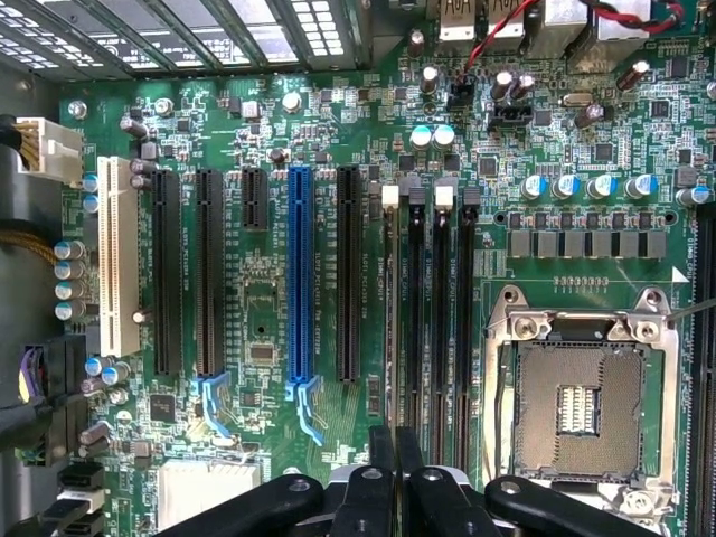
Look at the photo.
Q1. Is the distance from the camera to the point at <464, 81> greater than the distance to the point at <90, 120>? (yes/no)
A1. no

Q2. Please report the distance between the lens and the bare CPU socket located at <577, 392>.
A2. 18.2 centimetres

Q3. What's the distance to the point at <289, 130> from the camera position?
A3. 19.1 centimetres

Q4. How far does the camera sit from the point at <93, 227>?
A4. 19.7 centimetres

Q5. Depth estimate for the point at <209, 160>, please.
A5. 19.6 centimetres

Q6. Compute the depth of the point at <512, 314> in camera coordinates.
A6. 18.0 centimetres

Q7. Camera-to-point at <86, 194> range?
A7. 20.1 centimetres

